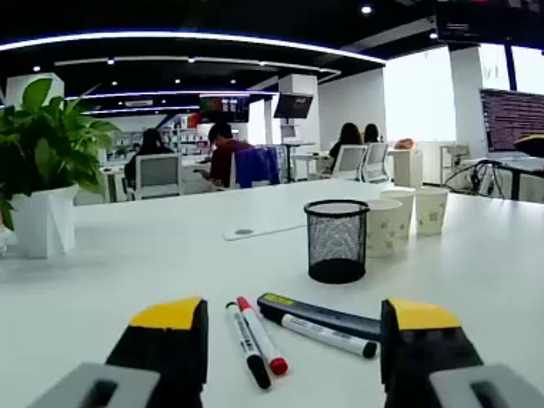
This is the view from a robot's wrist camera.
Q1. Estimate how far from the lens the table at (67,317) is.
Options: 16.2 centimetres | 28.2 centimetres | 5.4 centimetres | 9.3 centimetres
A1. 28.2 centimetres

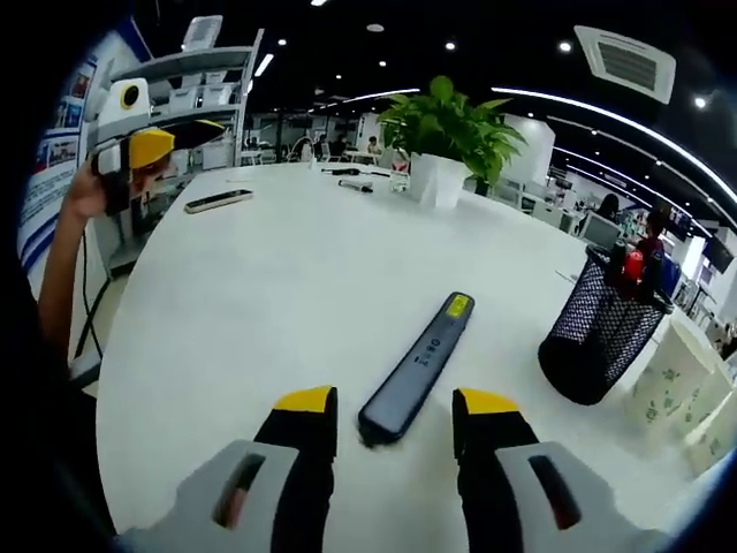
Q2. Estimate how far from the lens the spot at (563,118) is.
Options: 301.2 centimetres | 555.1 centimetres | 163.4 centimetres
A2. 301.2 centimetres

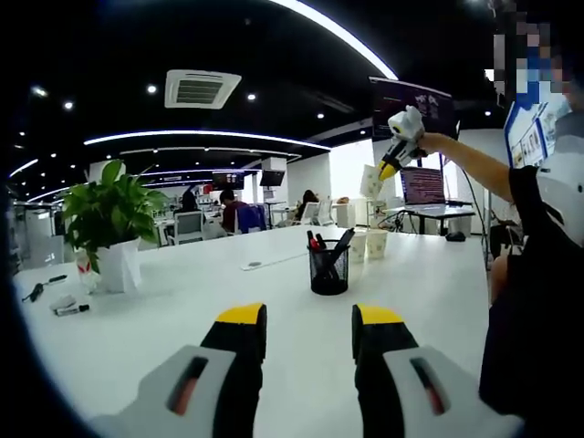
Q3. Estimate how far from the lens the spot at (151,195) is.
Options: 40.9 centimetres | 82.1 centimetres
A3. 40.9 centimetres

